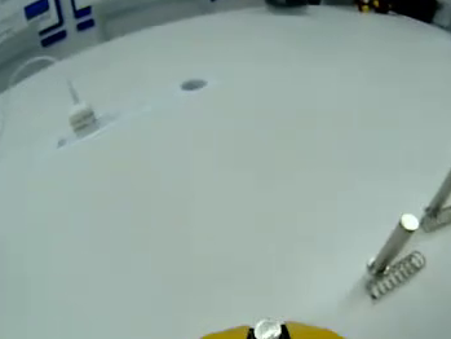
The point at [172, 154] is 0mm above the tabletop.
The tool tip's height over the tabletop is 48mm.
